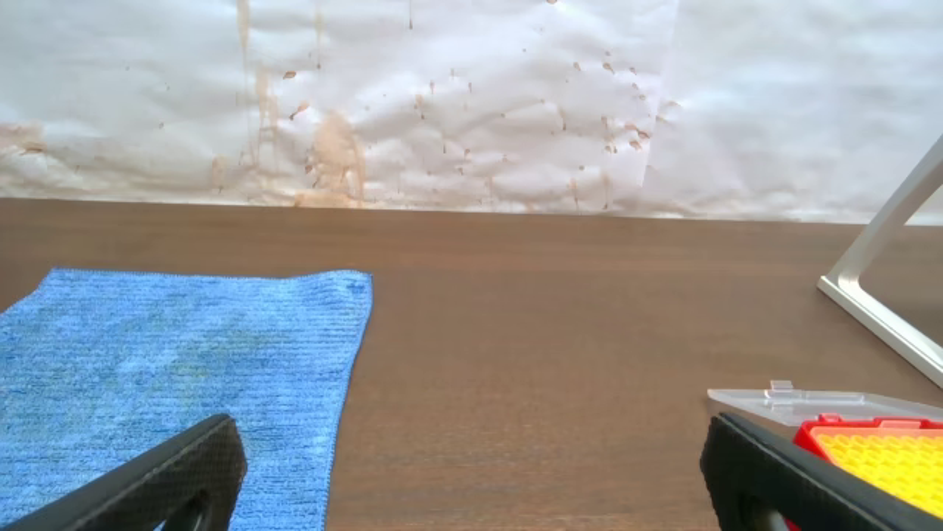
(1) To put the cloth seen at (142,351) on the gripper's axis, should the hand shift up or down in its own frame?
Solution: Down.
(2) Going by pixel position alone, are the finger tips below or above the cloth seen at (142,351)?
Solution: Below.
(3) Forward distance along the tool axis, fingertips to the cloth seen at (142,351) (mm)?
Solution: Approximately 209 mm.
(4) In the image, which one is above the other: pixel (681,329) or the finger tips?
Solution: Pixel (681,329).
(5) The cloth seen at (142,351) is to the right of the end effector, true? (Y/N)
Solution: N
